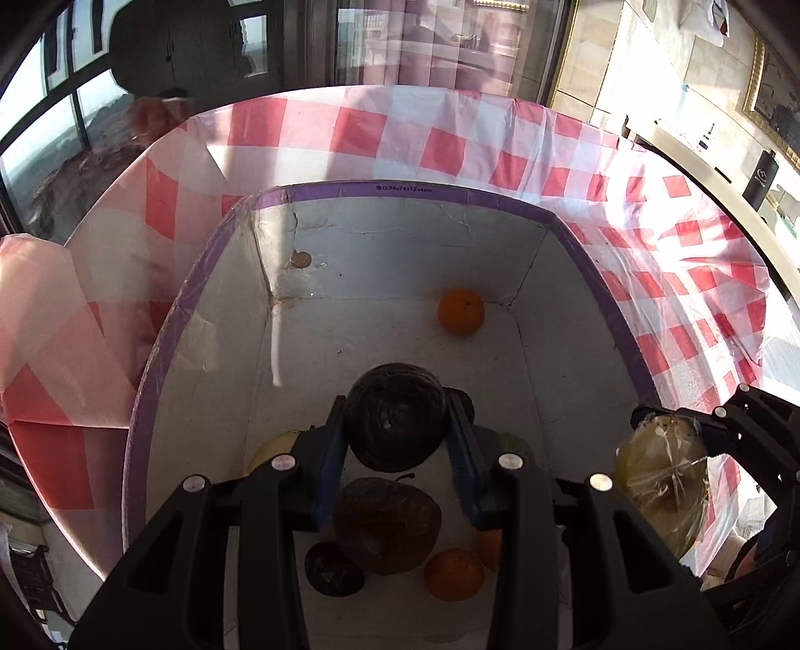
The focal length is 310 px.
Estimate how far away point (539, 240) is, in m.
0.228
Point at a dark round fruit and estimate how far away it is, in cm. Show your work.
Position in the image: (395, 411)
Edge pixels: (344, 417), (445, 417)
Size in the image = 445 - 344 = 101 px
True size ~ 3.5 cm
Distance from the camera = focal length * true size / size in the image = 310 * 3.5 / 101 = 10.7 cm
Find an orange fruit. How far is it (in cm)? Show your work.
Position in the image: (459, 314)
Edge pixels: (437, 312), (484, 312)
Size in the image = 484 - 437 = 47 px
True size ~ 4.0 cm
Distance from the camera = focal length * true size / size in the image = 310 * 4.0 / 47 = 26.4 cm
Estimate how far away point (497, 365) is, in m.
0.261
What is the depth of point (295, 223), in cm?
21.9
